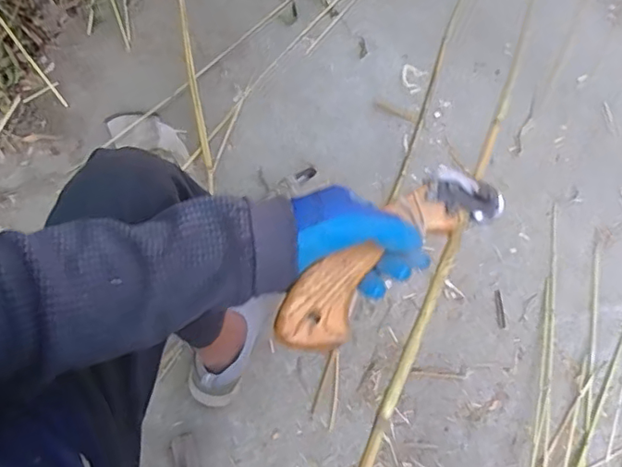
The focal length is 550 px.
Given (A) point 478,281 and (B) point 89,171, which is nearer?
(B) point 89,171

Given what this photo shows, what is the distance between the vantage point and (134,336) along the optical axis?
390 mm

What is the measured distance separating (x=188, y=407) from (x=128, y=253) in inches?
22.01

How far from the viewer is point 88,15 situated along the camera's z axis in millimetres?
1057

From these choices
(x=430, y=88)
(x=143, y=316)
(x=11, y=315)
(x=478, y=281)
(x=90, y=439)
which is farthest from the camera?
(x=430, y=88)

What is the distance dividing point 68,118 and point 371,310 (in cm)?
64.6

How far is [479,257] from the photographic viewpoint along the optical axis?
0.972 meters

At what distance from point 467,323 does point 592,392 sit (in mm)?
219

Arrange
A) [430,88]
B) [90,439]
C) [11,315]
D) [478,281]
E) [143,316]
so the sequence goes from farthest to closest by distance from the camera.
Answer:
[430,88], [478,281], [90,439], [143,316], [11,315]

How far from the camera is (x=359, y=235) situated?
410mm

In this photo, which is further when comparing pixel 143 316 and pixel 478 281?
pixel 478 281

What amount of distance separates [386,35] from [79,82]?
597 mm

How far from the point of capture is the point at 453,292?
3.100ft

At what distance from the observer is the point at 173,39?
1039 mm

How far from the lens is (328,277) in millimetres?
411

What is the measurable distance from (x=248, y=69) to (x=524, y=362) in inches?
28.03

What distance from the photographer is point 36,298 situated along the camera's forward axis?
347 mm

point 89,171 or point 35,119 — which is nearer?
point 89,171

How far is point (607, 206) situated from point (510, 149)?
196 mm

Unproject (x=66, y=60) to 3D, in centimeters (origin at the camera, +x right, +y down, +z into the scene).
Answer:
(-46.4, -32.8, 102.5)

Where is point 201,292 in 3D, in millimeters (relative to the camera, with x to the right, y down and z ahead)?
(-77, 42, 390)

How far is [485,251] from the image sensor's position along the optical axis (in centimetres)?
97.5

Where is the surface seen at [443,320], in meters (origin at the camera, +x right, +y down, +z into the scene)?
(0.218, 0.144, 0.934)
